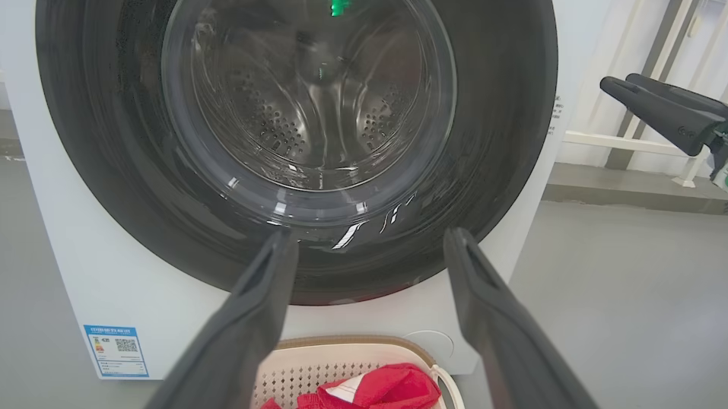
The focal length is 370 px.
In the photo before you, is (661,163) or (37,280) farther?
(661,163)

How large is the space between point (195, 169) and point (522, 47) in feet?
1.204

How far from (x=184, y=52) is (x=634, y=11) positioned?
5.057ft

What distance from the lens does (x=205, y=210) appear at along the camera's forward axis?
1.403ft

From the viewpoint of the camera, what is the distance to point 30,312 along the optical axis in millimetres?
703

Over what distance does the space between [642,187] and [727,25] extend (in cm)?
73.2

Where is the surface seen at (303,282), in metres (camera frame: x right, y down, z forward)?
(-0.072, 0.096, 0.455)

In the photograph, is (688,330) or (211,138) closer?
(211,138)

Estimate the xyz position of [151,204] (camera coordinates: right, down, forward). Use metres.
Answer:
(-0.225, 0.000, 0.407)

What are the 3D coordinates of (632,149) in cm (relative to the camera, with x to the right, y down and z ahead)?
(116.6, -23.8, 152.9)

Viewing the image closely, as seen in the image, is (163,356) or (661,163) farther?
(661,163)

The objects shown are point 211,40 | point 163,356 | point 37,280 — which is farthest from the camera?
point 37,280

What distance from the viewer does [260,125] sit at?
447mm

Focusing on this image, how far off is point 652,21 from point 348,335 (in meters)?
1.704

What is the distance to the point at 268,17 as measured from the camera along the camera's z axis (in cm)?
37.9

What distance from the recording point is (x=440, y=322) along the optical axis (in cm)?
57.1

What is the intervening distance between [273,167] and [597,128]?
60.34 inches

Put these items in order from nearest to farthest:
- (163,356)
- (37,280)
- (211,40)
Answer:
(211,40) → (163,356) → (37,280)

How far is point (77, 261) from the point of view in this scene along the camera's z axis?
18.38 inches

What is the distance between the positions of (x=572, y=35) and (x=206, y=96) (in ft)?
1.332

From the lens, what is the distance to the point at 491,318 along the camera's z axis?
2.81 inches

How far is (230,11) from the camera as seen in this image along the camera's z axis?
0.371m

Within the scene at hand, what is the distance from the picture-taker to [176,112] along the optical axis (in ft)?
1.344
